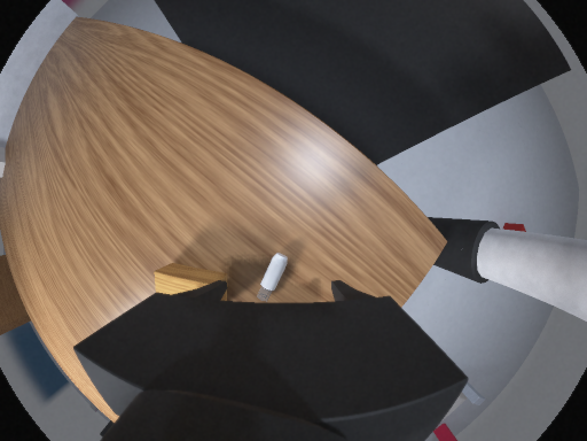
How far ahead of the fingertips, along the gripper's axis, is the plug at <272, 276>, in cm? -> 4.1
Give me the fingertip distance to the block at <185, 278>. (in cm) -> 9.1
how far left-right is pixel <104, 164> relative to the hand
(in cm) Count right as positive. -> -25.8
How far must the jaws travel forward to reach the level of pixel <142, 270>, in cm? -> 4.9
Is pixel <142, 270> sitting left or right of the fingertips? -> left
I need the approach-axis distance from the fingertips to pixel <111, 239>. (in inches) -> 1.9
